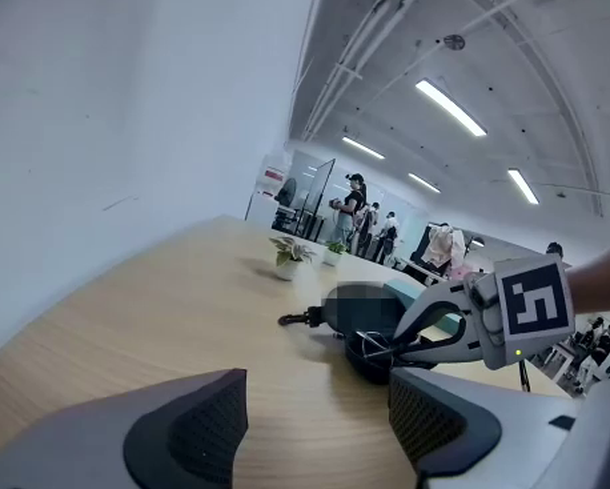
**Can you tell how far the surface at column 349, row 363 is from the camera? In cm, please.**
Approximately 20.2 cm.

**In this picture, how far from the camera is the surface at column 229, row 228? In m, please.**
Approximately 0.657 m.

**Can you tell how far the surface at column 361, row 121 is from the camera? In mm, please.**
Approximately 4494 mm.

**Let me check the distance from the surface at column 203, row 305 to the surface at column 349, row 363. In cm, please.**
Approximately 18.7 cm.

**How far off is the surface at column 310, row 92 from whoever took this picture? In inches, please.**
Approximately 140.0 in.

